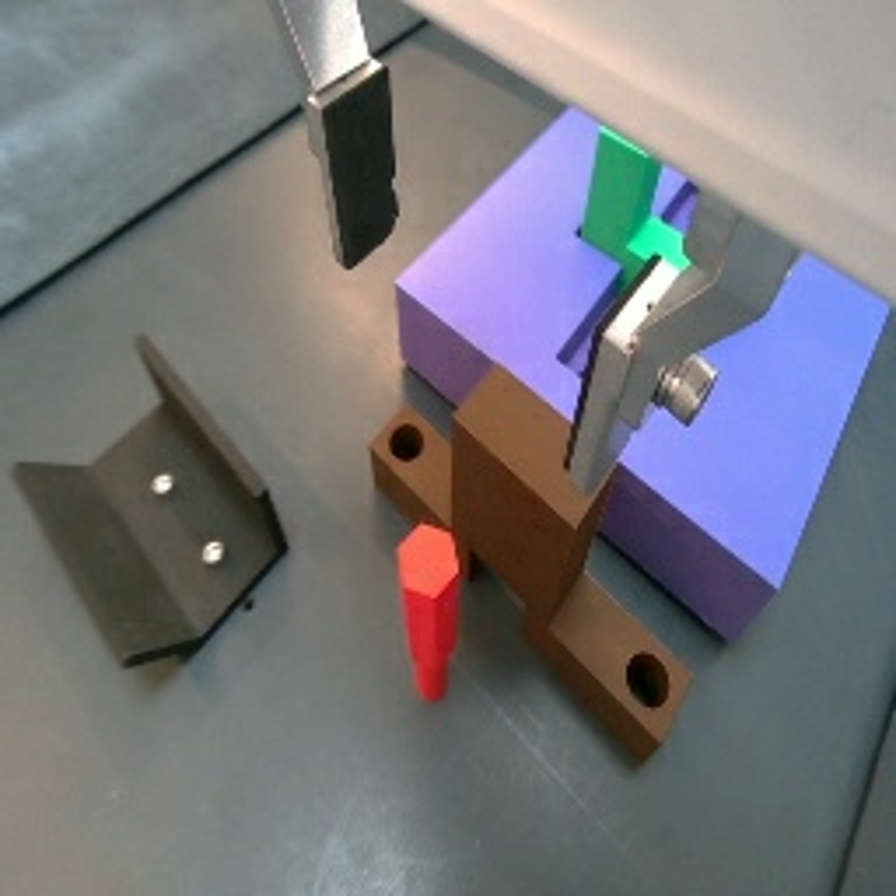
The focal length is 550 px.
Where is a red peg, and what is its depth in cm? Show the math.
Position in the image: (428, 558)
Edges: (404, 612), (456, 612)
Apparent span = 456 - 404 = 52 px
Actual span ≈ 2.0 cm
Distance = focal length · actual span / apparent span = 550 · 2.0 / 52 = 21.2 cm
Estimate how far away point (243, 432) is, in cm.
34.3
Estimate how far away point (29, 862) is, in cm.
24.0
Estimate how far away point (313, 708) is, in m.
0.27
